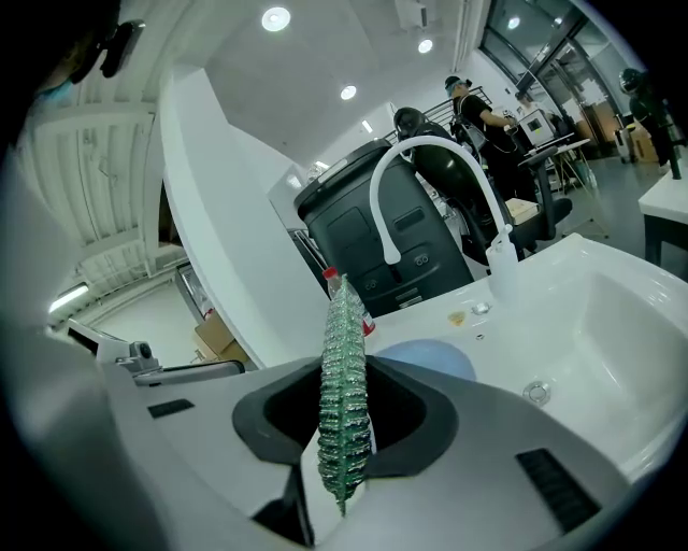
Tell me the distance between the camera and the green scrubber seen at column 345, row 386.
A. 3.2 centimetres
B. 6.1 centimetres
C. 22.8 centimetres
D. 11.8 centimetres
B
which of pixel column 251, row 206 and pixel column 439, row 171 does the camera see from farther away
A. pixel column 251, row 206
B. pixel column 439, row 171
B
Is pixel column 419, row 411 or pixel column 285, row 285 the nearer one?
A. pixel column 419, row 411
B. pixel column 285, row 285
A
